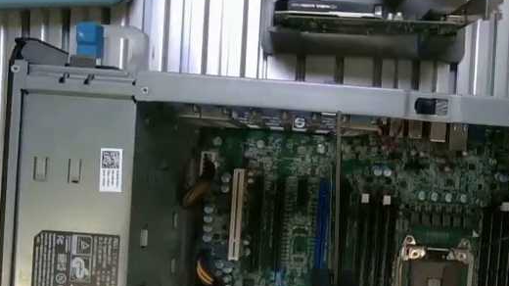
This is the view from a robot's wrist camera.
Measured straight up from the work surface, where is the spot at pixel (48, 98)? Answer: 16.5 cm
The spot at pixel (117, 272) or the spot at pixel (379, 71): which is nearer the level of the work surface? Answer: The spot at pixel (379, 71)
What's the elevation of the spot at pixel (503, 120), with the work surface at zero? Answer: 17.0 cm
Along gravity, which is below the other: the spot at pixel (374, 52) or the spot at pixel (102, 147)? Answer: The spot at pixel (374, 52)
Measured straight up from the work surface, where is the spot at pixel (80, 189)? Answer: 16.4 cm
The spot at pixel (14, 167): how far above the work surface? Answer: 16.5 cm
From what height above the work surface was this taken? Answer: 39.3 cm
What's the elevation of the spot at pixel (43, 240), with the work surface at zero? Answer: 16.4 cm
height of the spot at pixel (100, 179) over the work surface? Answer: 16.4 cm
